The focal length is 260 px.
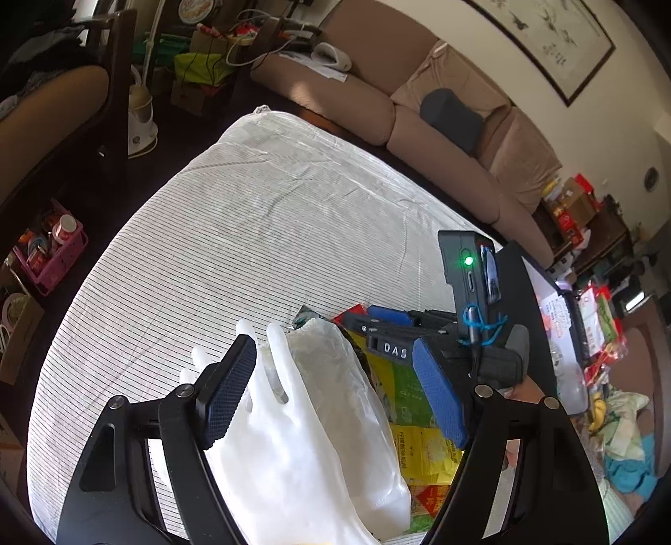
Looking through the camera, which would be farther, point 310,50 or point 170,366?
point 310,50

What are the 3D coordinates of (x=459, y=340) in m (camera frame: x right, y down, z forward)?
(0.088, 0.048, 0.161)

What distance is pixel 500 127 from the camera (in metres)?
1.21

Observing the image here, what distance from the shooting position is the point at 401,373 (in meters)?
0.28

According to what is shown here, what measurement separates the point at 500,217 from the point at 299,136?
1074 mm

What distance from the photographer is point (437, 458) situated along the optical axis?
205mm

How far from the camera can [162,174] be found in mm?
745

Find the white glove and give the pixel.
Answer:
(289, 444)

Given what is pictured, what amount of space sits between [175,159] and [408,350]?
103.7cm

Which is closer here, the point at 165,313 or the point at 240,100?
the point at 165,313

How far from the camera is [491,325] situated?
150mm

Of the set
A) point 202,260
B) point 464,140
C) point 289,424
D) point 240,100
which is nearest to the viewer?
point 289,424

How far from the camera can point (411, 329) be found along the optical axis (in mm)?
193

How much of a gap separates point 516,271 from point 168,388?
51.6cm

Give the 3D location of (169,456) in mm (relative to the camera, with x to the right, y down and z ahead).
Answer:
(-41, 46, 42)

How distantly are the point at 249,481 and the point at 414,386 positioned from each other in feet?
0.71

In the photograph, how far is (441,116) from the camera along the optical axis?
1059mm

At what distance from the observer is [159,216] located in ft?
0.78
